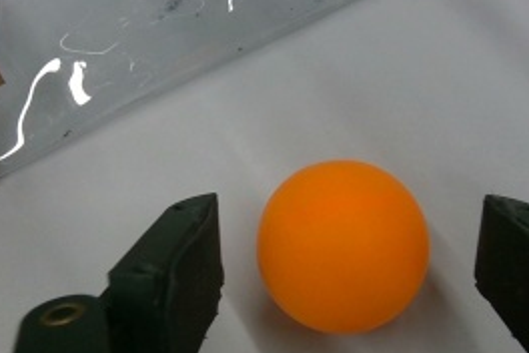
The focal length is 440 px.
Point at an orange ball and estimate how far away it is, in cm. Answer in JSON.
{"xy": [341, 231], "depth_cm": 8.6}
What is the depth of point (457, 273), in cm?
11.9
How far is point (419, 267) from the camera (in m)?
0.09
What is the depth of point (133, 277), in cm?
6.3
